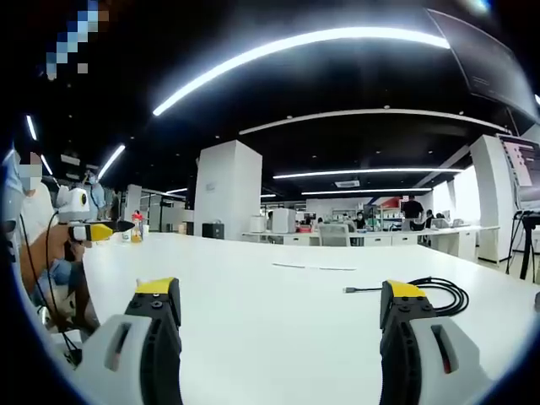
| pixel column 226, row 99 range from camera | 248 centimetres |
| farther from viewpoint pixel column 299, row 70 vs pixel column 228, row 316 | pixel column 299, row 70 |
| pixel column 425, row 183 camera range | 474 centimetres |
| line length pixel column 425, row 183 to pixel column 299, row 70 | 577 centimetres |
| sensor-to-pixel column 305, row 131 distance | 345 centimetres |
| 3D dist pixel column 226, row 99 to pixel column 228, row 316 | 307 centimetres |
